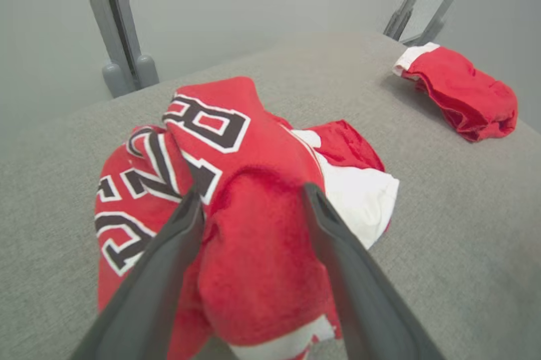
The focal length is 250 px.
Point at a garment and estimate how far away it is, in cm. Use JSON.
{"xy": [476, 100], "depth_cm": 29.3}
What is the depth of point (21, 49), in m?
0.37
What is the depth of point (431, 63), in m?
0.30
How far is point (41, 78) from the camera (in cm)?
41.5
